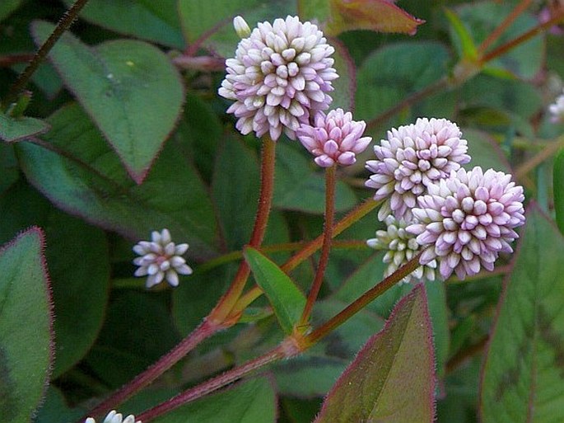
For this image, determine the depth of the flower stalk @ [324, 244]. Use metres. Tell me briefly.
Answer:
The depth at the flower stalk @ [324, 244] is 0.100 m.
Estimate the green leaf @ [114, 188]'s real width, not how big it looks in the image. Use metres. Answer in a sentence.
Answer:
To fit around the green leaf @ [114, 188], the fingers should spread 0.011 m.
Estimate the actual length of the flower stalk @ [324, 244]. Use metres. Answer in a sentence.
Answer:
The true length of the flower stalk @ [324, 244], not its pixel size, is 0.013 m.
Please work out how wide the dense flower head @ [279, 76] is. Use metres. Tell me briefly.
Answer:
Measured across, the dense flower head @ [279, 76] comes to 0.011 m.
Quick check: width of the purple-tinged leaf @ [121, 92] in metres? Answer in a sentence.
Answer:
The real-world width of the purple-tinged leaf @ [121, 92] is close to 0.009 m.
How distant is the green stem @ [255, 235] from the purple-tinged leaf @ [121, 92] in metres? Answer in a sentence.
Answer:
The actual distance between the purple-tinged leaf @ [121, 92] and the green stem @ [255, 235] is close to 0.022 m.
What's the camera depth reading for the purple-tinged leaf @ [121, 92] in metres? Answer in a sentence.
Answer:
The camera sees the purple-tinged leaf @ [121, 92] at a depth of 0.117 m.
